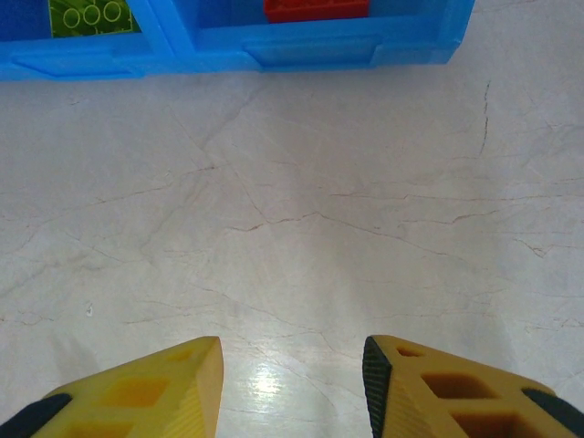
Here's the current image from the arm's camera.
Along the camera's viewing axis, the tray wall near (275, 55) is 20.4 cm out.
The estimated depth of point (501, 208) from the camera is 22.8 cm.
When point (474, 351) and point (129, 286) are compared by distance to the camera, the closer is point (474, 351).
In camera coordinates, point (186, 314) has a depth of 27.7 cm.
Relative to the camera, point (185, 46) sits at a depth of 19.5 cm.
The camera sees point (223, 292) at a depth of 27.0 cm.
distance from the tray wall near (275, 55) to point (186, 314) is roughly 19.6 cm
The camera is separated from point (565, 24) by 21.3 cm.
